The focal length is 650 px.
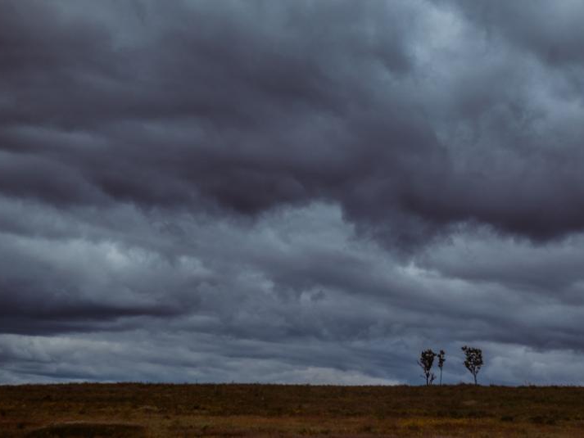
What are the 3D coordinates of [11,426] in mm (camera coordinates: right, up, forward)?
(-20965, -15543, 49112)

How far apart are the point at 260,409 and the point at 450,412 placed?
781 inches

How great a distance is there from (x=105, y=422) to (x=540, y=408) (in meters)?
46.5

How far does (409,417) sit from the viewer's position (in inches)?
2478

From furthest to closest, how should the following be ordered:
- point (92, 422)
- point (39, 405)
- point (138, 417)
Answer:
point (39, 405) → point (138, 417) → point (92, 422)

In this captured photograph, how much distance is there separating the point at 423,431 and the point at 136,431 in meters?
20.8

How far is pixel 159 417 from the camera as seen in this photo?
5872 centimetres

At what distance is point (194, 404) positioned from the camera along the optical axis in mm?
72071

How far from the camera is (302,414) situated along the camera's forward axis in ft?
213

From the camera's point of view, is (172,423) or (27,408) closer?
(172,423)

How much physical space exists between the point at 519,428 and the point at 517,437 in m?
7.39

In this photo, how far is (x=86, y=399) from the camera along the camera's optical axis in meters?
75.2

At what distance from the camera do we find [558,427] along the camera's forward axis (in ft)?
173

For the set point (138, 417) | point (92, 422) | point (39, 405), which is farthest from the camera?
point (39, 405)

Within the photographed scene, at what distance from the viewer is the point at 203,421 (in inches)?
2211

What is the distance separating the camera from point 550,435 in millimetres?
46523

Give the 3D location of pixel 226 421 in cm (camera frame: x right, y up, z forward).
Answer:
(-570, -1764, 5689)

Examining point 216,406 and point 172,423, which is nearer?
point 172,423

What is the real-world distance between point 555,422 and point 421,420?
11.7 metres

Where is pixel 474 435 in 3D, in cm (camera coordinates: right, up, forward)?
(1267, -1506, 4488)

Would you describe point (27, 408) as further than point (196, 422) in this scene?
Yes

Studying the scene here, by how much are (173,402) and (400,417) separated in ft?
86.9

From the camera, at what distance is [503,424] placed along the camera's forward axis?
5498 centimetres
